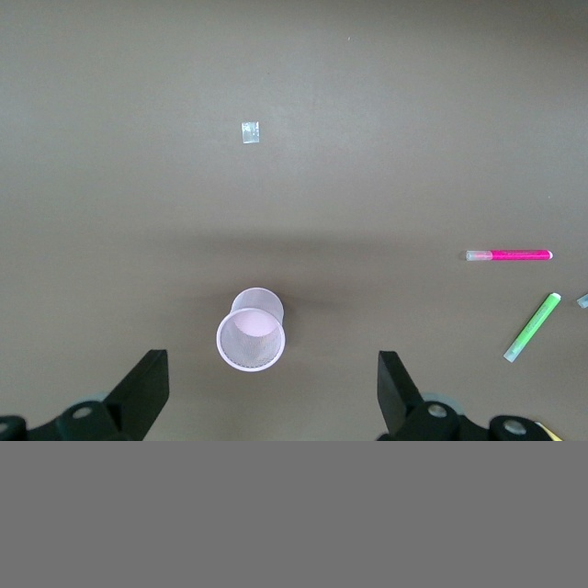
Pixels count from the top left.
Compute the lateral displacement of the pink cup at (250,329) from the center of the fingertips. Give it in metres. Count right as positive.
-0.063
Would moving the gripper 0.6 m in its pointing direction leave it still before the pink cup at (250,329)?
Nope.
